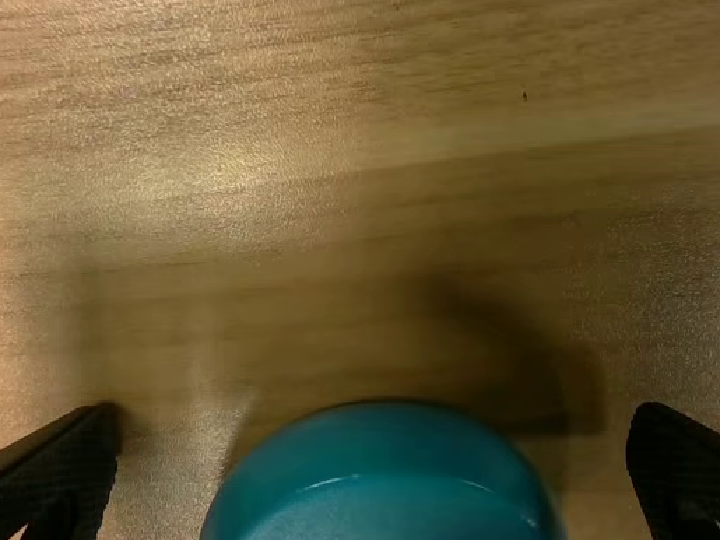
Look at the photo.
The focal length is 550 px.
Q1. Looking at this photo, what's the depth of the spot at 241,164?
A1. 8.4 cm

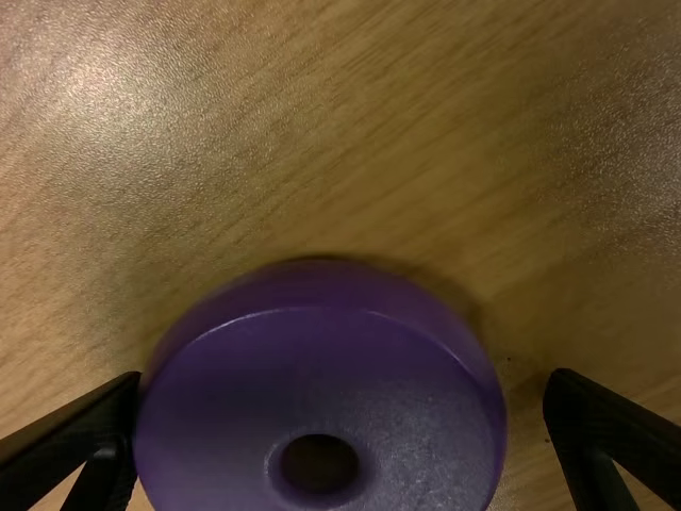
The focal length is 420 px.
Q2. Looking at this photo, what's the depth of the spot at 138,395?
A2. 7.7 cm

